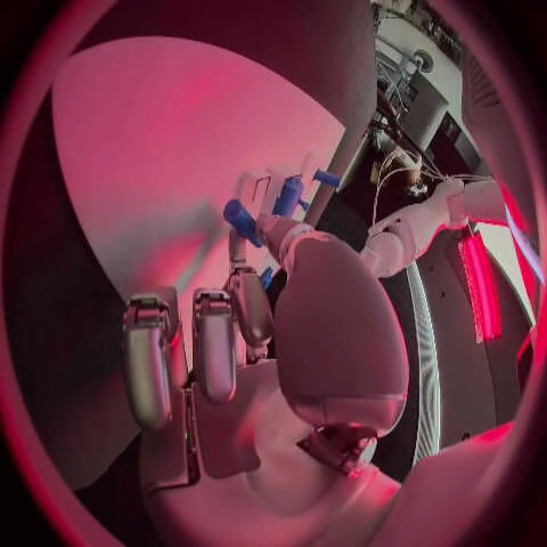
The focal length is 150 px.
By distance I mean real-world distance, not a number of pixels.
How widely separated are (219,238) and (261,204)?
0.152ft

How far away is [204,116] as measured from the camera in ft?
0.20

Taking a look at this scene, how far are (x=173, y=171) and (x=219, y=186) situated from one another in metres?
0.04

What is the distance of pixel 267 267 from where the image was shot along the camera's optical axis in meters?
0.36

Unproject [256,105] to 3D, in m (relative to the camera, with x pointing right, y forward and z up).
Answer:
(-0.008, 0.080, 0.090)

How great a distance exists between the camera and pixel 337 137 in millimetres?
237

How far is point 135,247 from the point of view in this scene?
0.219ft

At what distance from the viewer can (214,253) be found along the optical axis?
142 mm

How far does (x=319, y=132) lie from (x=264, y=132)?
0.12 metres

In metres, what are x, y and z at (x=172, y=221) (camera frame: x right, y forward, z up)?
(-0.060, 0.083, 0.026)

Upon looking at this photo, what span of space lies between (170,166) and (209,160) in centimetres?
2.5

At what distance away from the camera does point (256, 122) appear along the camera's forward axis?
9.0cm

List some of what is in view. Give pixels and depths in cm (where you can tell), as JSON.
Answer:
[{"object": "blue cylinder", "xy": [286, 194], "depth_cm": 14.1}, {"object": "small blue peg", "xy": [239, 215]}]

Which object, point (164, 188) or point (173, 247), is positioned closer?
point (164, 188)

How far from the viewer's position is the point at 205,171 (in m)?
0.08

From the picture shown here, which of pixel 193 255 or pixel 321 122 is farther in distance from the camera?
pixel 321 122

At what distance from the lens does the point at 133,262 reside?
2.76 inches

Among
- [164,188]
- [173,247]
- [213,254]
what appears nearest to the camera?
[164,188]
